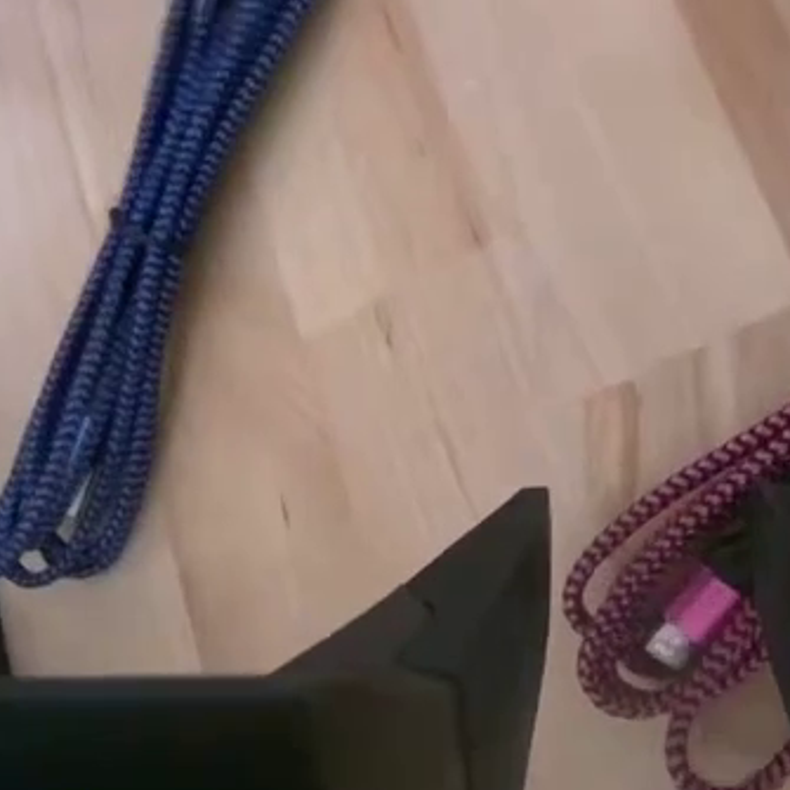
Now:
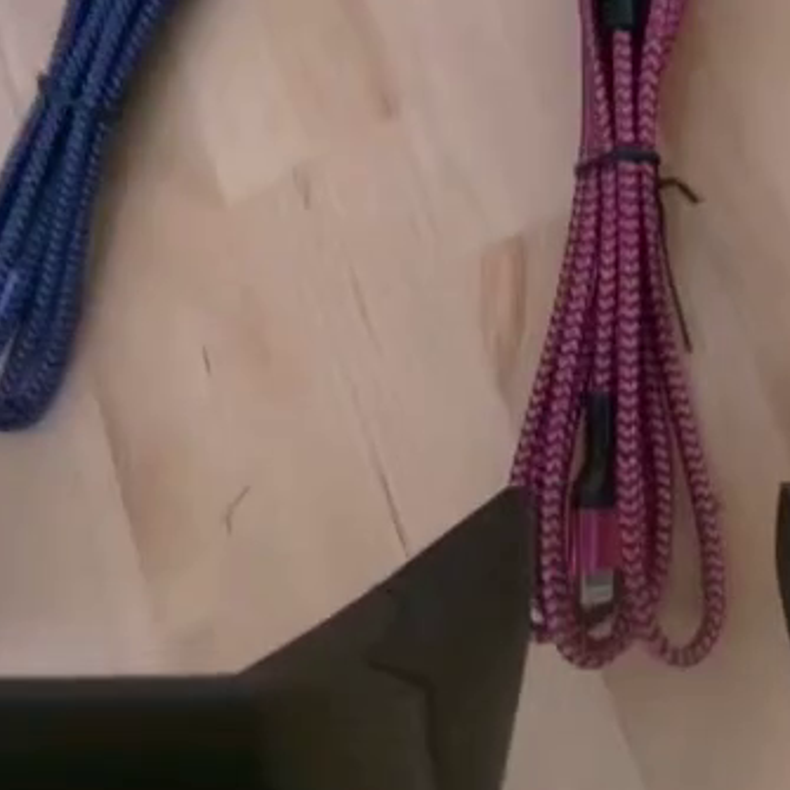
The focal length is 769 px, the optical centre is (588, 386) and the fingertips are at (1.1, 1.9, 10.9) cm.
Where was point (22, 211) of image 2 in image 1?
[94, 355]
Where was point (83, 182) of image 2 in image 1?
[155, 320]
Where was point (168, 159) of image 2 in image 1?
[240, 288]
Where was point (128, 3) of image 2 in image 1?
[200, 131]
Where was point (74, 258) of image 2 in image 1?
[147, 399]
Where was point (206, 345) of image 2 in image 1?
[283, 492]
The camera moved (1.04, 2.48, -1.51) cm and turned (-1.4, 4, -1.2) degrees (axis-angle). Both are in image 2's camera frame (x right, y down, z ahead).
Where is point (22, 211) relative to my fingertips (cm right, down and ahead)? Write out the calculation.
Match in image 1: (94, 355)
Lens distortion: small
Without the rotation = (94, 355) rotated by (1.4, -4, 1.2) degrees = (15, 323)
Parallax in y = 323 - 211 = 112 px
Pixels from centre = 323 - 386 = -63 px
Depth = (focal length * move down - pixels from centre * move ahead) / parallax = (769 * 2.48 - (-63) * (-1.51)) / 112 = (1907.12 - 95.13) / 112 = 1811.99 / 112 = 16.2 cm
Right of the camera ~ -12.1 cm
Down from the camera ~ -3.7 cm
From the fingertips = (right, down, depth) - fingertips = (-12.1, -3.7, 16.2) - (1.1, 1.9, 10.9) = (-13.2, -5.6, 5.3) cm
Between the fingers? no
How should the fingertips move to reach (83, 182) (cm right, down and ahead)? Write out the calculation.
Match in image 1: (155, 320)
Lens distortion: small
Without the rotation = (155, 320) rotated by (1.4, -4, 1.2) degrees = (82, 288)
Parallax in y = 288 - 182 = 106 px
Pixels from centre = 288 - 386 = -98 px
Depth = (focal length * move down - pixels from centre * move ahead) / parallax = (769 * 2.48 - (-98) * (-1.51)) / 106 = (1907.12 - 147.98) / 106 = 1759.14 / 106 = 16.6 cm
Right of the camera = (x - centre x) * depth / focal length = (83 - 588) * 16.6 / 769 = -10.9 cm
Down from the camera = (y - centre y) * depth / focal length = (182 - 386) * 16.6 / 769 = -4.4 cm
From the fingertips = (right, down, depth) - fingertips = (-10.9, -4.4, 16.6) - (1.1, 1.9, 10.9) = (-12.0, -6.3, 5.7) cm
Between the fingers? no
